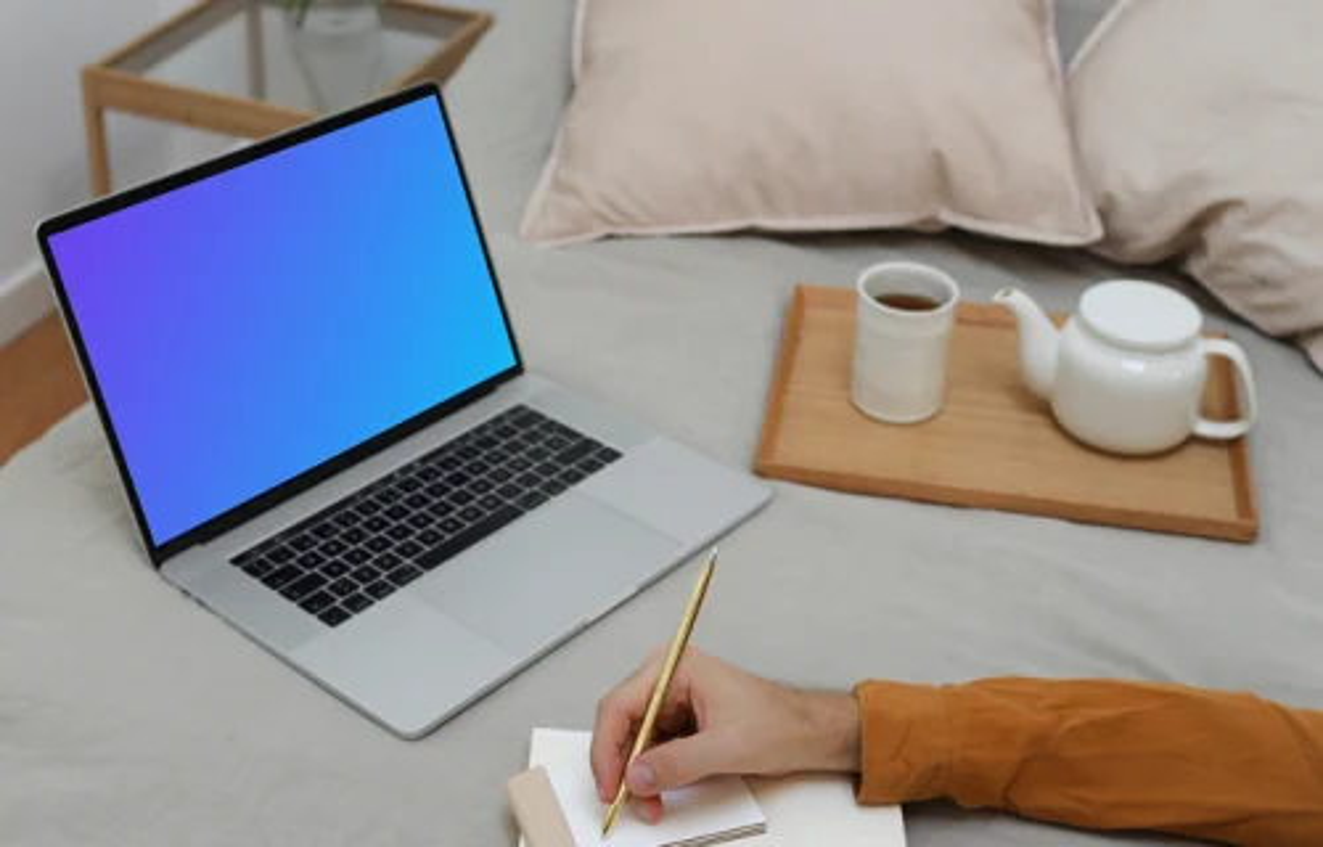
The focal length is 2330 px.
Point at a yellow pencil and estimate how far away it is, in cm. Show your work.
Location: (662, 684)
Endpoints: (604, 835), (715, 551)
Span in pixels = √((715 − 604)² + (835 − 551)²) = 305 px
True span ≈ 17.0 cm
Distance from the camera = focal length × true span ÷ span in pixels = 2330 × 17.0 ÷ 305 = 129.9 cm
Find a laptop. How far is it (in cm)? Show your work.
Location: (361, 419)
Endpoints: (112, 197), (583, 625)
Span in pixels = √((583 − 112)² + (625 − 197)²) = 636 px
True span ≈ 41.6 cm
Distance from the camera = focal length × true span ÷ span in pixels = 2330 × 41.6 ÷ 636 = 152.4 cm
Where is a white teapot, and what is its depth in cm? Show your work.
Location: (1125, 366)
Endpoints: (996, 300), (1255, 411)
Span in pixels = √((1255 − 996)² + (411 − 300)²) = 282 px
True span ≈ 19.4 cm
Distance from the camera = focal length × true span ÷ span in pixels = 2330 × 19.4 ÷ 282 = 160.3 cm
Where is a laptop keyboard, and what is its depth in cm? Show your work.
Location: (424, 514)
Endpoints: (268, 586), (588, 438)
Span in pixels = √((588 − 268)² + (586 − 438)²) = 353 px
True span ≈ 23.2 cm
Distance from the camera = focal length × true span ÷ span in pixels = 2330 × 23.2 ÷ 353 = 153.1 cm
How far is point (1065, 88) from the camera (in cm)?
188.9
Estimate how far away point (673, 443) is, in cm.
161.1
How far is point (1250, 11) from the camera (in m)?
1.795
